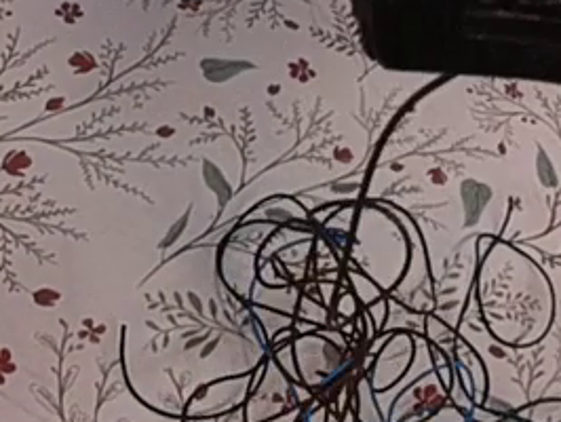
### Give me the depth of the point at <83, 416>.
Around 29.6 cm.

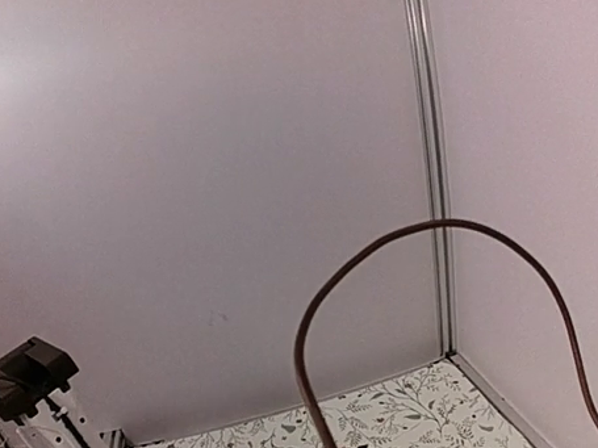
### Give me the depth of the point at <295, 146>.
Around 75.6 cm.

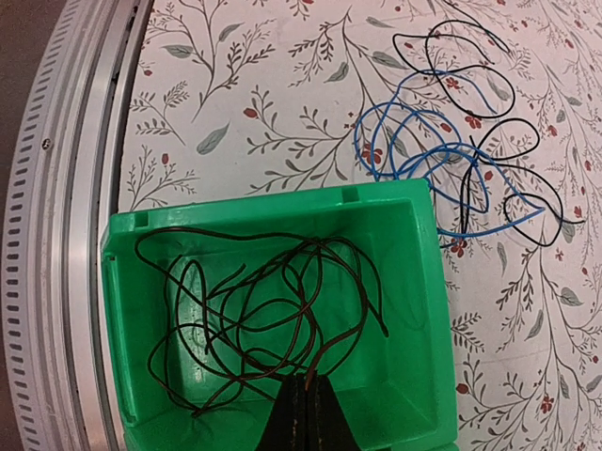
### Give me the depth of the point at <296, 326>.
Around 18.8 cm.

